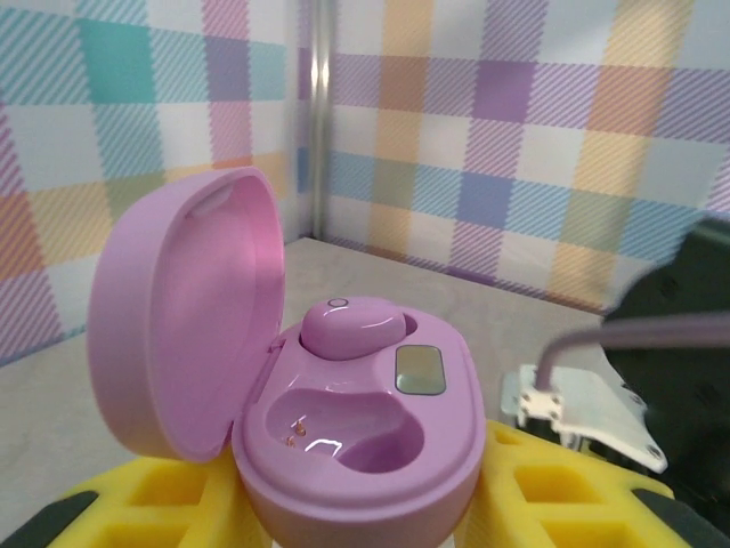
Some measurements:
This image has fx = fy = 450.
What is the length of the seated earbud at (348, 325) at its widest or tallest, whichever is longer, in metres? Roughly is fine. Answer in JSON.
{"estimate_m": 0.02}
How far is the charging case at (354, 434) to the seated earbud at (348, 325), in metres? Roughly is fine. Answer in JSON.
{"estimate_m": 0.02}
